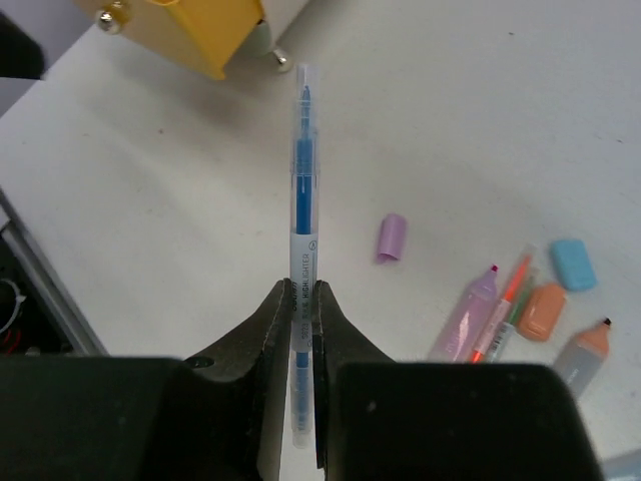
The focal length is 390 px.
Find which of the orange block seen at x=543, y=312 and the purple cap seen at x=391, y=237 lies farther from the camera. purple cap
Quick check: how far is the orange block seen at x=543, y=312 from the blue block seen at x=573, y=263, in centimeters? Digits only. 5
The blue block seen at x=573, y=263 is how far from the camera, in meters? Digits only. 0.31
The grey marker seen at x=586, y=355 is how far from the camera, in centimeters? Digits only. 29
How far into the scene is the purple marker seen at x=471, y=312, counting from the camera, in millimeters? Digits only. 324
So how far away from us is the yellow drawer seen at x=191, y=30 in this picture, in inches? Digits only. 12
